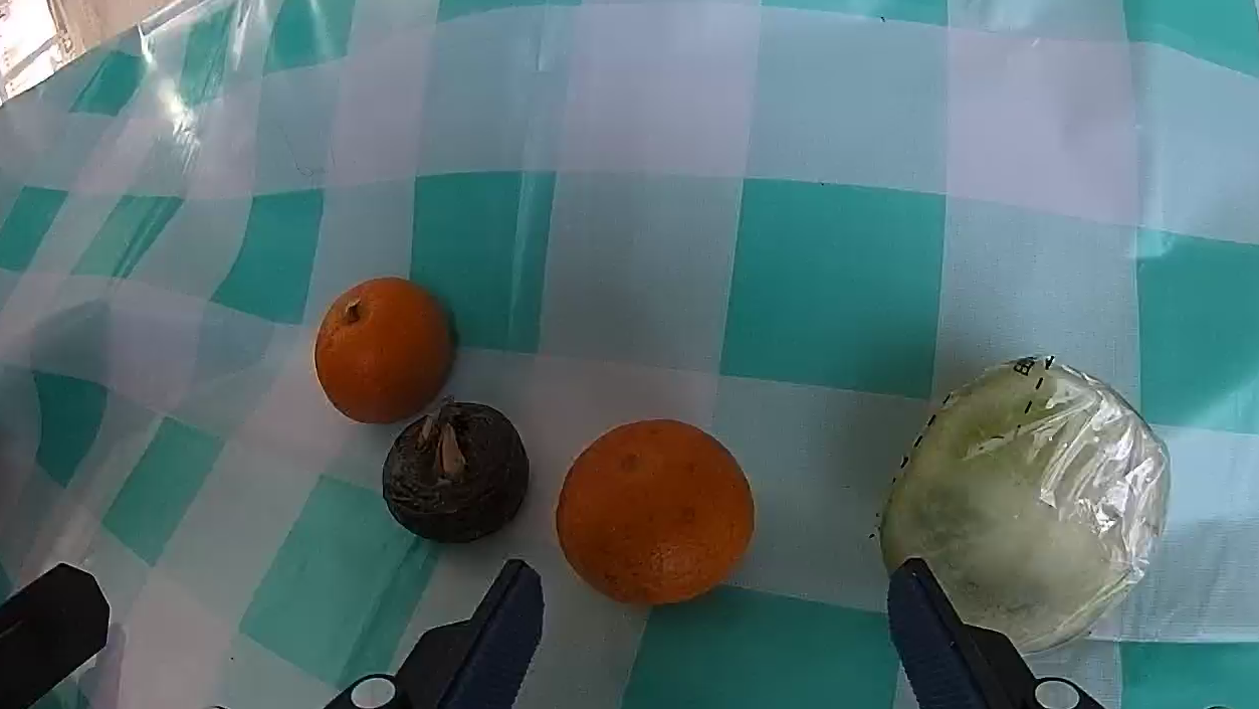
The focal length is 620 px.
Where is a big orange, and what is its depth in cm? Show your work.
Position in the image: (652, 513)
Edges: (566, 557), (740, 469)
Apparent size = √((740 − 566)² + (557 − 469)²) = 195 px
Real size ≈ 4.1 cm
Distance = focal length × real size / apparent size = 620 × 4.1 / 195 = 13.0 cm
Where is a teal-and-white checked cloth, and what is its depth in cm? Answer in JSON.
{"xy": [748, 127], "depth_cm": 16.3}
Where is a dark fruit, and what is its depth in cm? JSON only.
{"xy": [457, 468], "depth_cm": 13.8}
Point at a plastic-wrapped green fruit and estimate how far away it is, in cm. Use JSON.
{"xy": [1032, 491], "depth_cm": 10.7}
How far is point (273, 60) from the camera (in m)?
0.19
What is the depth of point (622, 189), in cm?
17.2
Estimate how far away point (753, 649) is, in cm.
13.0
